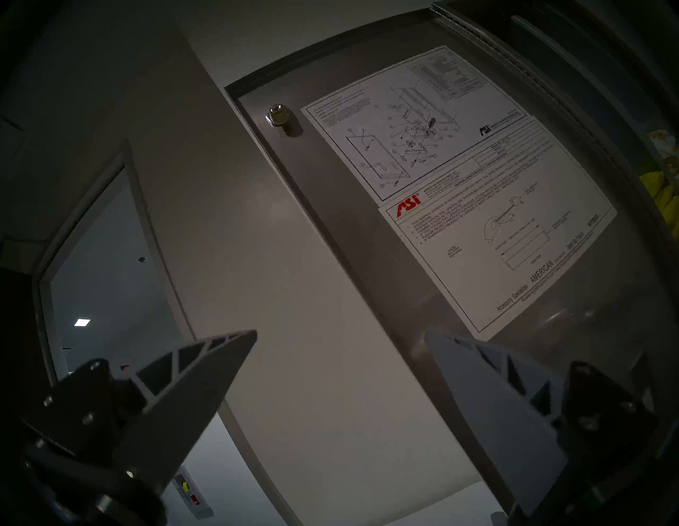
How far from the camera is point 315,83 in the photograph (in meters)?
0.263

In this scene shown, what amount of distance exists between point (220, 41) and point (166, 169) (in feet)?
1.604

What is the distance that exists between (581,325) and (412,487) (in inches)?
19.68

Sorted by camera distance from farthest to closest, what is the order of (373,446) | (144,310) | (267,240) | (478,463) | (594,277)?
(144,310)
(267,240)
(373,446)
(594,277)
(478,463)

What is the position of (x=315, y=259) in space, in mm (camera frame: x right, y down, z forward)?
(-54, -11, 604)

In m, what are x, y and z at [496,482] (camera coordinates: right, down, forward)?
(0.116, 0.162, 0.154)

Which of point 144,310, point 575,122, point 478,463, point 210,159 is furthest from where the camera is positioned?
point 144,310

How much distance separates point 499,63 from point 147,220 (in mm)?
939

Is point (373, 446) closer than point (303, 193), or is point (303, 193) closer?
point (303, 193)

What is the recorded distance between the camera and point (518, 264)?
0.197m

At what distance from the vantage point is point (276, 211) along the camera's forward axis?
2.135ft

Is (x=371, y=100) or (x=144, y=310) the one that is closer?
(x=371, y=100)

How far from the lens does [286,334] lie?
588mm

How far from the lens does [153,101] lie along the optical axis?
0.841 meters

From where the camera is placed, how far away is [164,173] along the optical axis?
76.6 centimetres

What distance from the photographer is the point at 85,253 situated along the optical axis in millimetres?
1351

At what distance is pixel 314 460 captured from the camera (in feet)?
1.707

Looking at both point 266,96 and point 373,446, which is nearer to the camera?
point 266,96

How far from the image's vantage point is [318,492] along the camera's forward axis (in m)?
0.505

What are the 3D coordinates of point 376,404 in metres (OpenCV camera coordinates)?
(0.079, 0.291, 0.516)

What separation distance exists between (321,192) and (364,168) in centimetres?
4.5

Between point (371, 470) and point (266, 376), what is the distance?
303 mm

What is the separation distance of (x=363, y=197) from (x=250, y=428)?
607mm
